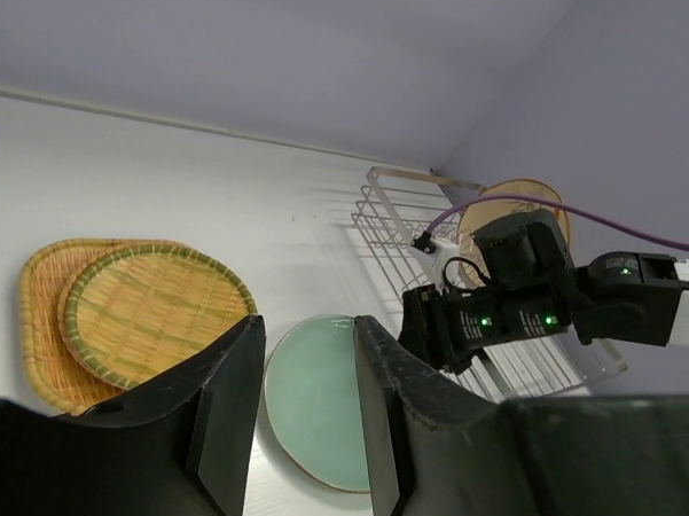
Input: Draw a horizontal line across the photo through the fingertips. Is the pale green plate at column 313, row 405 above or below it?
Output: Below.
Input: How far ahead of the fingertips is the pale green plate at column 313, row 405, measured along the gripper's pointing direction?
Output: 115 millimetres.
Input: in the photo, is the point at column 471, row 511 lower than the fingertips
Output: Yes.
